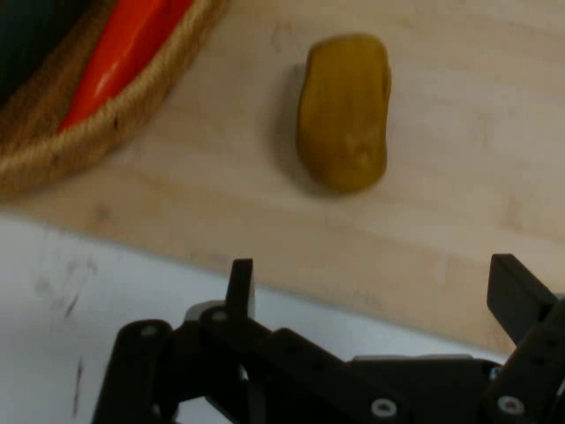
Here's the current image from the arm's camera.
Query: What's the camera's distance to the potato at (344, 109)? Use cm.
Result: Roughly 29 cm.
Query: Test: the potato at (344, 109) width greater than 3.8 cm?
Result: yes
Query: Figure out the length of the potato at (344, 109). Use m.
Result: Approximately 0.09 m.
